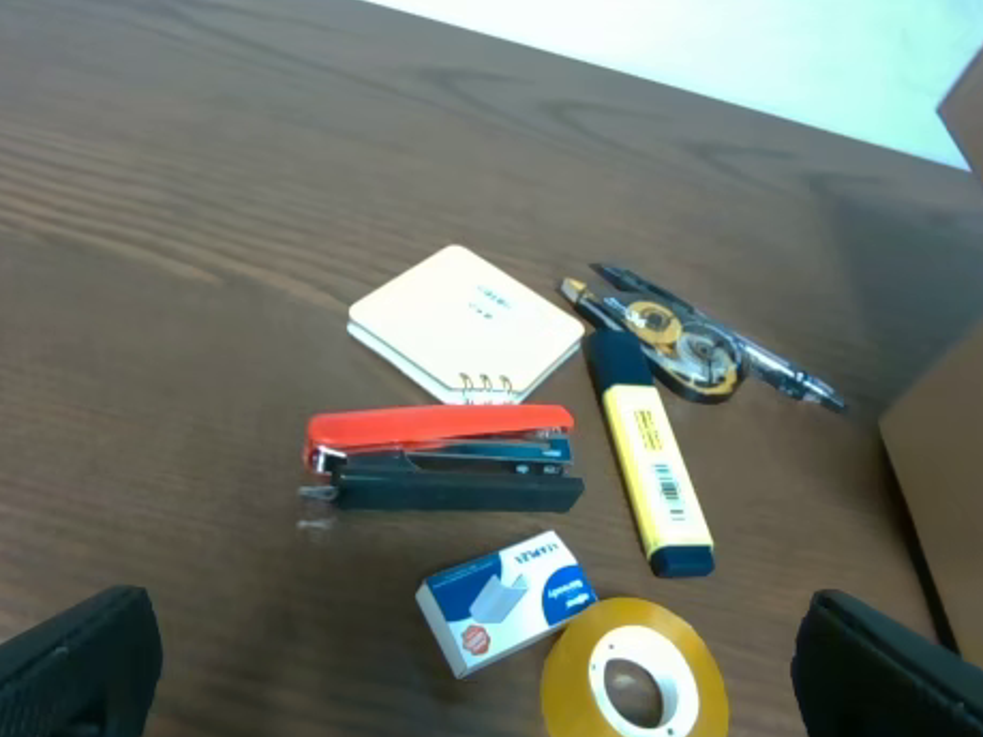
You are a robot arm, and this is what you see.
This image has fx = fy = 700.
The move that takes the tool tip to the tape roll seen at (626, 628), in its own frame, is 50 millimetres to the right, 96 millimetres down and 93 millimetres forward.
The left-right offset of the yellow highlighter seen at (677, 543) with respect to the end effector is 75 millimetres to the right.
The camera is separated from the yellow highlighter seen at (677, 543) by 252 millimetres.
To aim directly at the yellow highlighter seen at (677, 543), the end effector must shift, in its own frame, down.
